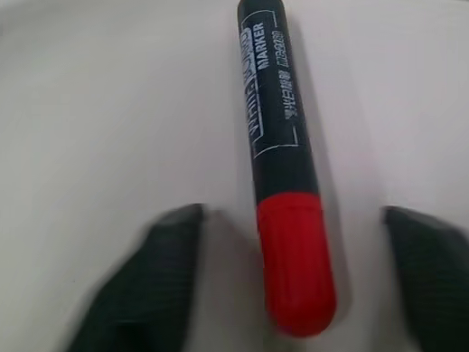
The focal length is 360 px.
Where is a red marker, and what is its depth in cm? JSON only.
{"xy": [300, 290], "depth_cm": 7.8}
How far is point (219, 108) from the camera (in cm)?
12.7
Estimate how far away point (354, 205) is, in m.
0.103
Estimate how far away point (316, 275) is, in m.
0.080
